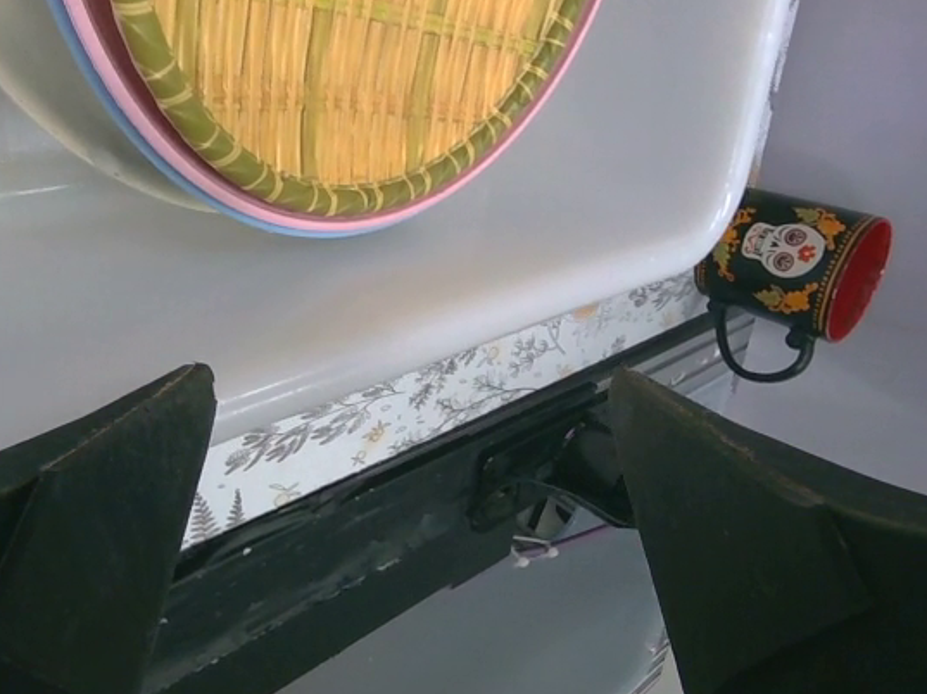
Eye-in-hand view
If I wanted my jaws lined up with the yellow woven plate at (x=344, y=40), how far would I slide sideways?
Maybe 21 millimeters to the left.

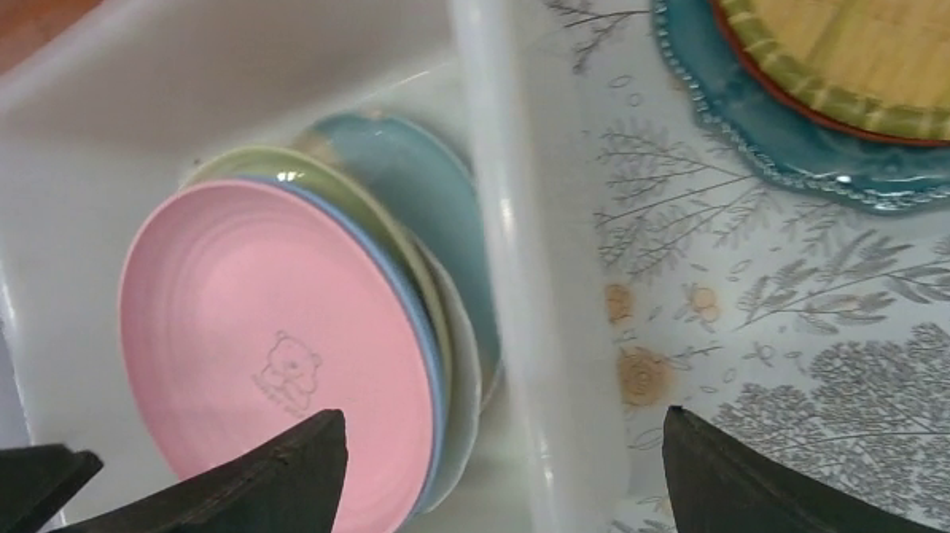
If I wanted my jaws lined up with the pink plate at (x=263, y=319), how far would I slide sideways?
Maybe 129 millimeters to the left.

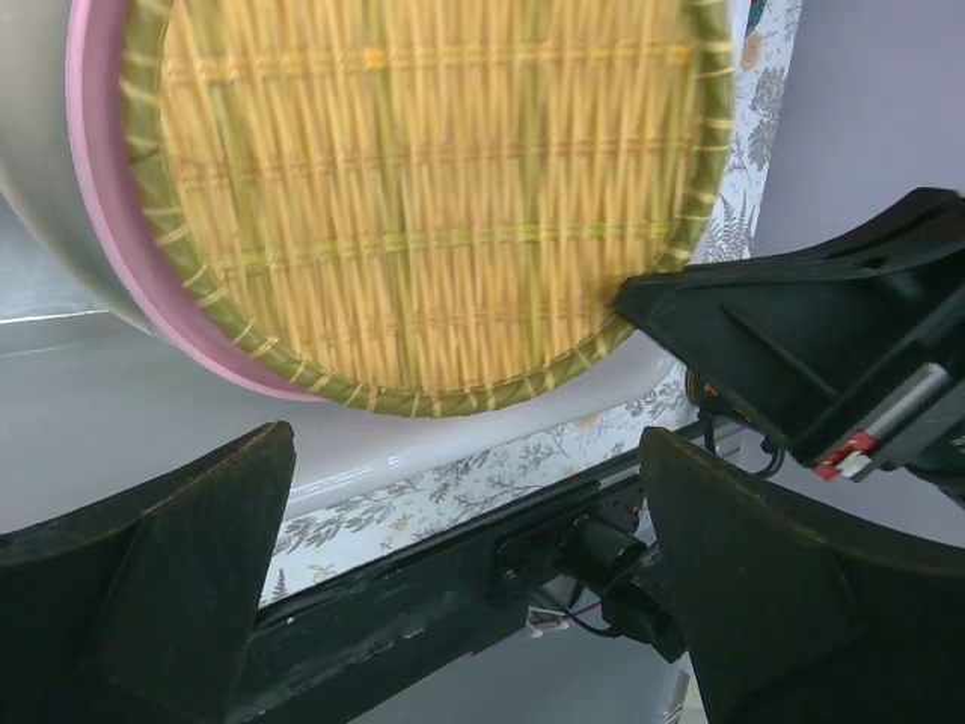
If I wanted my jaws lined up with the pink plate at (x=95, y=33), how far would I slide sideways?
Maybe 92 millimeters to the left.

